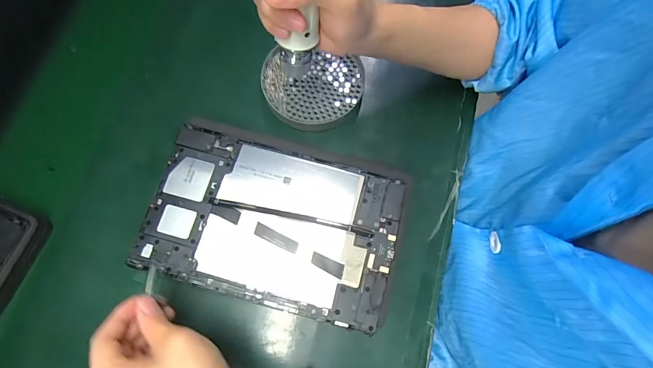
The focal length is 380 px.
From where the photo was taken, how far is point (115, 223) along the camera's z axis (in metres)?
0.388

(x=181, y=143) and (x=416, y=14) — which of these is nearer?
(x=416, y=14)

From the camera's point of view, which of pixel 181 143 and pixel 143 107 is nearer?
pixel 181 143

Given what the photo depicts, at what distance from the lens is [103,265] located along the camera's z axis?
370 mm

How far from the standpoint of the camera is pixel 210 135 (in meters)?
0.392

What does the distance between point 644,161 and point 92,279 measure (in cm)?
44.3

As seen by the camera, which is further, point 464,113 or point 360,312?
point 464,113

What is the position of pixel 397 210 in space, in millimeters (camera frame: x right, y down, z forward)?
(70, 26, 371)

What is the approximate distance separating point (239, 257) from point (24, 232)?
0.215 m

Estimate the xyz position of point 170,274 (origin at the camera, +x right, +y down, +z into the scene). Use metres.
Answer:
(-0.146, 0.085, 0.353)

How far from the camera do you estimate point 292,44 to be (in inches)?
11.34

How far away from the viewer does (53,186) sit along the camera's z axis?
1.337ft

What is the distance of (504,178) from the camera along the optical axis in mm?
375

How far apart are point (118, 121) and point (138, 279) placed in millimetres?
186

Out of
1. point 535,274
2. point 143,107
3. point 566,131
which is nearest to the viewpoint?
point 535,274

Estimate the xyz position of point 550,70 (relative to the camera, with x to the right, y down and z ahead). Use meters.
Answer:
(0.186, -0.094, 0.312)

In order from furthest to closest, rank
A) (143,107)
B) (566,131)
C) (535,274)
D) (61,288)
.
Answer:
(143,107)
(61,288)
(566,131)
(535,274)

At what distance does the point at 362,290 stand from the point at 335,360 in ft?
0.243

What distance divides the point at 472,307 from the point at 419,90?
0.824 feet

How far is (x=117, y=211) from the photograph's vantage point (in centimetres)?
39.4

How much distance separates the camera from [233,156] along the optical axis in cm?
38.5

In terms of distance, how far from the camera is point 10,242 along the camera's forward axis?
367 mm

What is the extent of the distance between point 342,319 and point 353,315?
1.1cm
